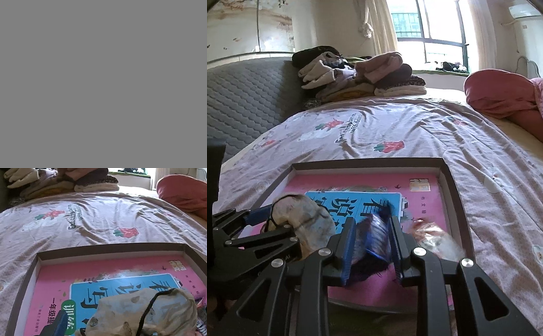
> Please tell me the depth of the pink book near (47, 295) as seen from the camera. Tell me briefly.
Somewhere near 16.9 centimeters.
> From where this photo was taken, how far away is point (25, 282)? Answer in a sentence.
It's 15.7 centimeters away.
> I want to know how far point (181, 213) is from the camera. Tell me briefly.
Depth: 49.5 centimeters.
